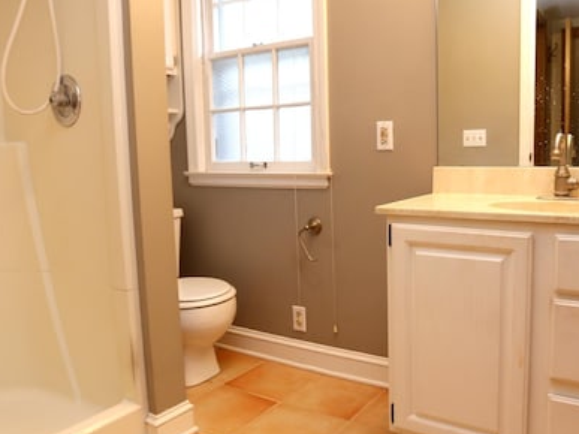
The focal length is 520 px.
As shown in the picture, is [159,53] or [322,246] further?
[322,246]

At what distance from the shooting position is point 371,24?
2087 mm

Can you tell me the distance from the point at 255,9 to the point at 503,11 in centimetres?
118

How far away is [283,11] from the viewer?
2.40 metres

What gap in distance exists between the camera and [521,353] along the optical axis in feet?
4.71

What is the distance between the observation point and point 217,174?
266 cm

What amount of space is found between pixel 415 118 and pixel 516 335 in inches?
37.8

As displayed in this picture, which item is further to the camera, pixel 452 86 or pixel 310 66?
pixel 310 66

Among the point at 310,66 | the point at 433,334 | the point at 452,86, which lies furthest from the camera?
the point at 310,66

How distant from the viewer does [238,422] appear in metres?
2.05

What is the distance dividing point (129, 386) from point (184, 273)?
110cm

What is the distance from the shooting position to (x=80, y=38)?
1866mm

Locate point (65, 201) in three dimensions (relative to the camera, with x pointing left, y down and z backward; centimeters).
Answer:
(84, -6, -204)

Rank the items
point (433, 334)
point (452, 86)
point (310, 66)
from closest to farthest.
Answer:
point (433, 334)
point (452, 86)
point (310, 66)

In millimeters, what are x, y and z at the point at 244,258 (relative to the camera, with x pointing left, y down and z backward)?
(222, 208, -2664)

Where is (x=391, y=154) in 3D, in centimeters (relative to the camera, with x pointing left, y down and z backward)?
(-42, -26, -211)

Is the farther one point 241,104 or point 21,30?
point 241,104

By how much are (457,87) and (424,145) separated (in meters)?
0.26

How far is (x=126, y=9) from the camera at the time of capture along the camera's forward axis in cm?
173

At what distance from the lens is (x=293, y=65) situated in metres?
2.39

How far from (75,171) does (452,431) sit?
1.59m

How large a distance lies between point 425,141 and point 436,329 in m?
0.79

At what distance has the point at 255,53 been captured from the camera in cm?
252
